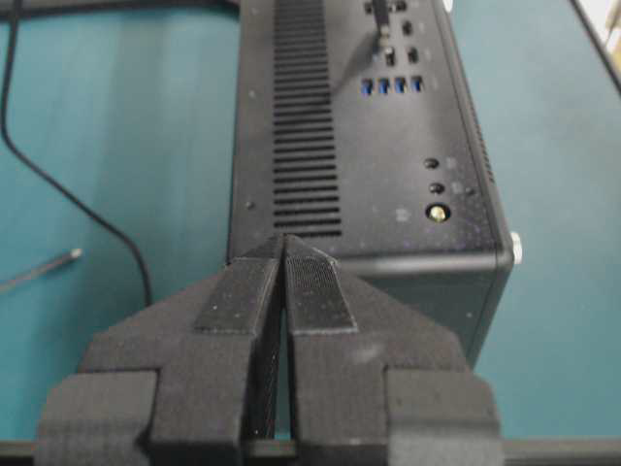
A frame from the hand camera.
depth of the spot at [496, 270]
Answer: Approx. 253 millimetres.
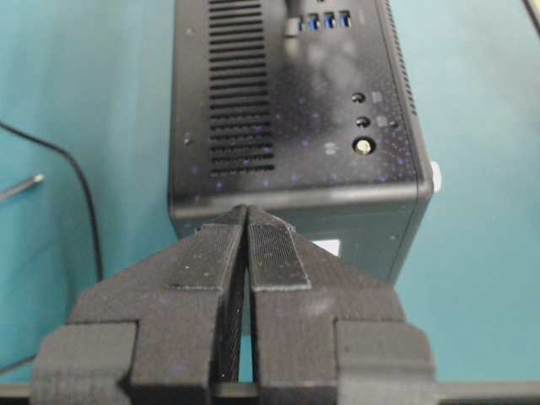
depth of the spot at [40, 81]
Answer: Approx. 536 millimetres.
